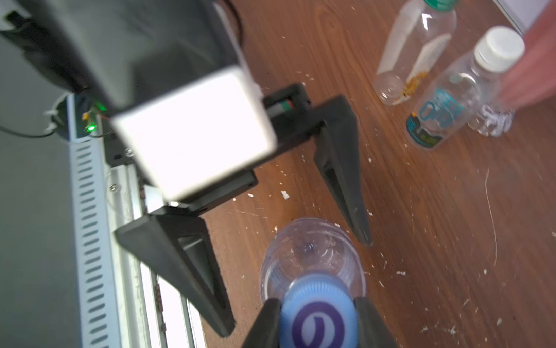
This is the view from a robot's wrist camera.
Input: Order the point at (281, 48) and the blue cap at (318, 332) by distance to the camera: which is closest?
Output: blue cap at (318, 332)
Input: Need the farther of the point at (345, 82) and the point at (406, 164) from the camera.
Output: point at (345, 82)
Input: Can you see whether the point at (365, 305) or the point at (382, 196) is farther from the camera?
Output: point at (382, 196)
